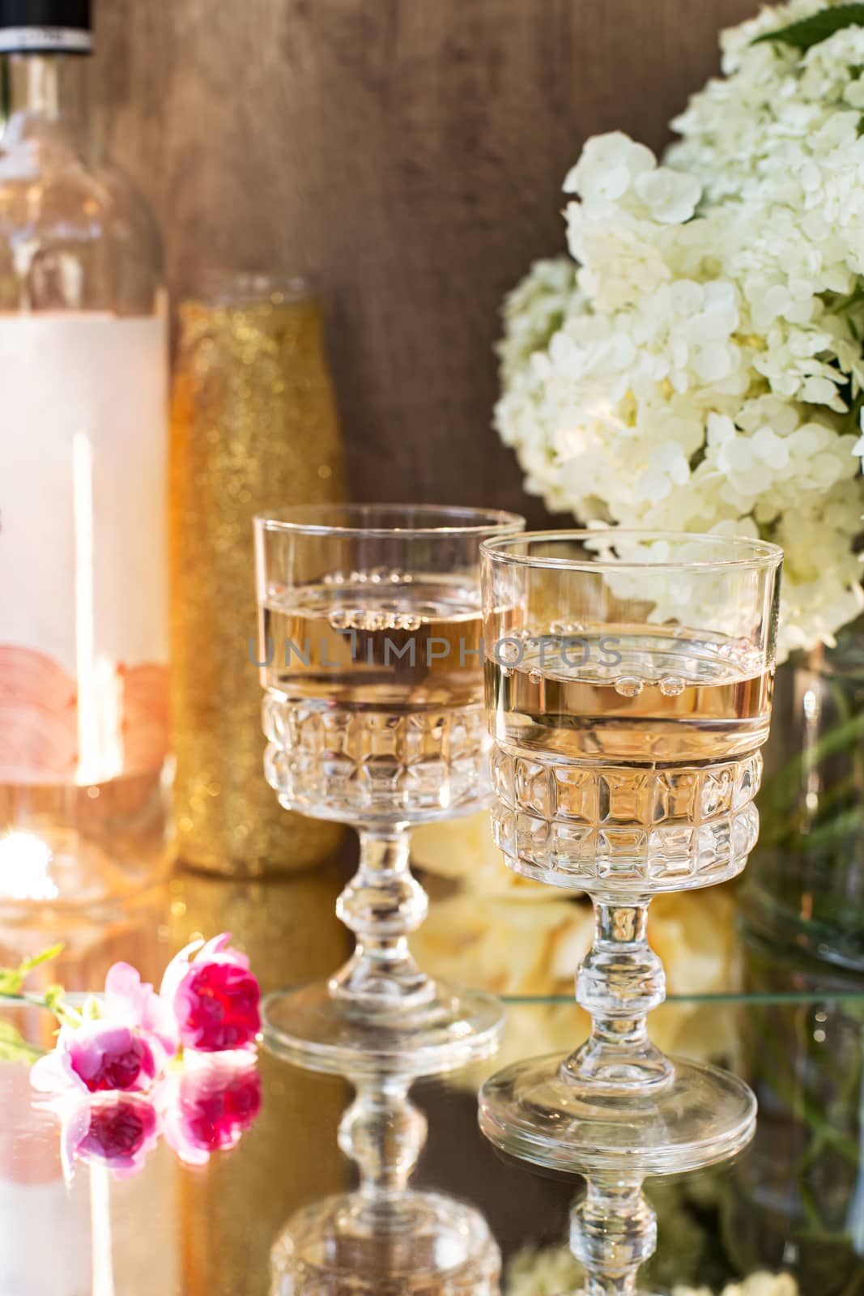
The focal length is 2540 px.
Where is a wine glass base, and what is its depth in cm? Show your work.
Pixel: (617, 1120)
Edges: (479, 1118), (754, 1123)
Span in pixels = sqrt((754 - 479)**2 + (1123 - 1118)**2) = 275 px
Actual span ~ 6.7 cm
Distance from the camera = focal length * actual span / span in pixels = 2540 * 6.7 / 275 = 61.9 cm
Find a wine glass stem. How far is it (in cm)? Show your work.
Pixel: (619, 1003)
Edges: (617, 1092), (619, 902)
Span in pixels = sqrt((619 - 617)**2 + (1092 - 902)**2) = 190 px
Actual span ~ 4.6 cm
Distance from the camera = focal length * actual span / span in pixels = 2540 * 4.6 / 190 = 61.5 cm
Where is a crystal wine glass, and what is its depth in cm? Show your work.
Pixel: (376, 757)
Edges: (372, 505), (384, 1068)
Span in pixels = sqrt((384 - 372)**2 + (1068 - 505)**2) = 563 px
Actual span ~ 14.8 cm
Distance from the camera = focal length * actual span / span in pixels = 2540 * 14.8 / 563 = 66.8 cm
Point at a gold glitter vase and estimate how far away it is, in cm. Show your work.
Pixel: (213, 591)
Edges: (223, 871), (259, 275)
Span in pixels = sqrt((259 - 223)**2 + (871 - 275)**2) = 597 px
Actual span ~ 18.6 cm
Distance from the camera = focal length * actual span / span in pixels = 2540 * 18.6 / 597 = 79.1 cm
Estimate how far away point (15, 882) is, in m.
0.77
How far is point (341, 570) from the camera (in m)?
0.67
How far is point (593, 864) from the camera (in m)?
0.60
